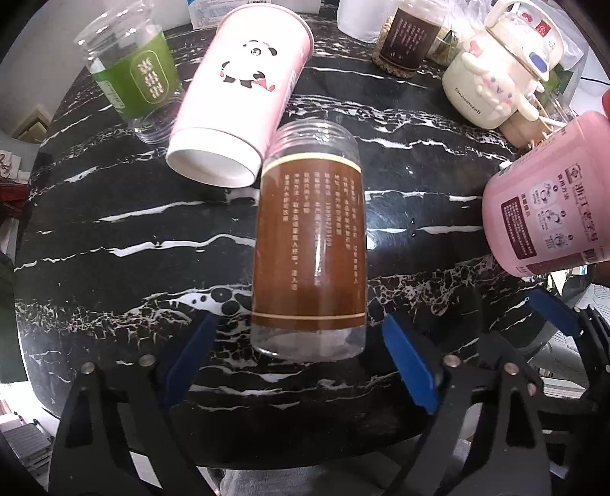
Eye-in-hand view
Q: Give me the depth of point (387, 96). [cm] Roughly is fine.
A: 20 centimeters
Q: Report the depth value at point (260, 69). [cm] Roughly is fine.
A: 11 centimeters
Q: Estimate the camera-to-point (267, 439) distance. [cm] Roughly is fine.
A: 13 centimeters
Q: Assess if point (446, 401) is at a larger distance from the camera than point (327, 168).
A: no
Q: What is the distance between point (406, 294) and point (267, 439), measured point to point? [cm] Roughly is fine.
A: 15 centimeters
